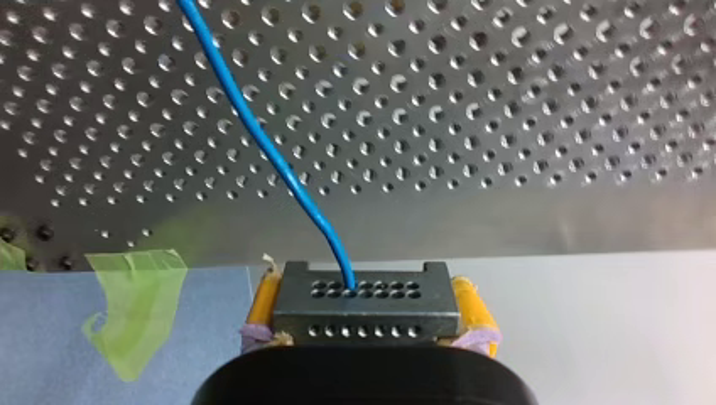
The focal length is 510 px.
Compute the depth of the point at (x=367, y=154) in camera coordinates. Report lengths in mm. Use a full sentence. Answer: The distance between the lens and the point at (x=367, y=154) is 300 millimeters.
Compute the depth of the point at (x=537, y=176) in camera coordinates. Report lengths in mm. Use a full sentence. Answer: The distance between the lens and the point at (x=537, y=176) is 304 millimeters.
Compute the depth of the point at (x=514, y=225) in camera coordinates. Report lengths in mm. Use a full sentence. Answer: The distance between the lens and the point at (x=514, y=225) is 331 millimeters.
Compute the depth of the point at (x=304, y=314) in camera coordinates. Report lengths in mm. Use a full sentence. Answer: The distance between the lens and the point at (x=304, y=314) is 110 millimeters.
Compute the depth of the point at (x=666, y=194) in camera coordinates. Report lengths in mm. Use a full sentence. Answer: The distance between the lens and the point at (x=666, y=194) is 308 millimeters.
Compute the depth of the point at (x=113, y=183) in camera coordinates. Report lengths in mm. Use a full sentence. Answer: The distance between the lens and the point at (x=113, y=183) is 325 millimeters.
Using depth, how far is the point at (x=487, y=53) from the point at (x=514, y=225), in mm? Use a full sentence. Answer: The actual distance between the point at (x=487, y=53) and the point at (x=514, y=225) is close to 122 millimeters.
